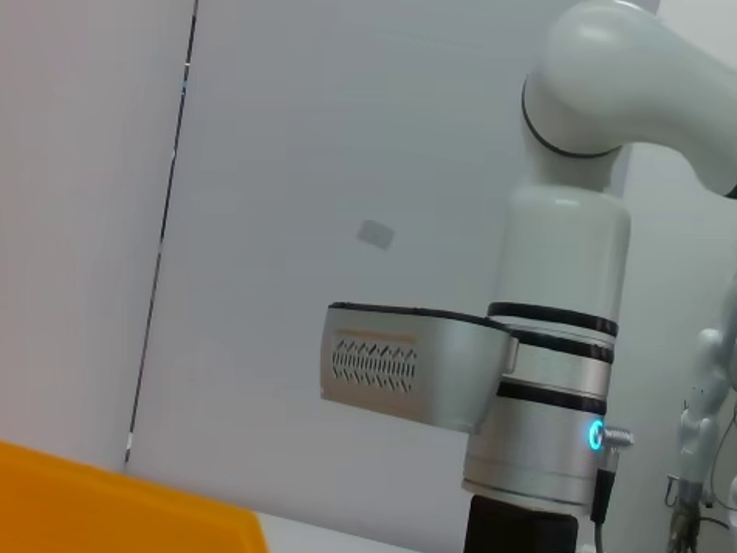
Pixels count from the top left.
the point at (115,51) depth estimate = 73 cm
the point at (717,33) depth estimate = 248 cm
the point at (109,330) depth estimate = 80 cm
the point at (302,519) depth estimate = 85 cm
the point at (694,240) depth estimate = 253 cm
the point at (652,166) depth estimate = 255 cm
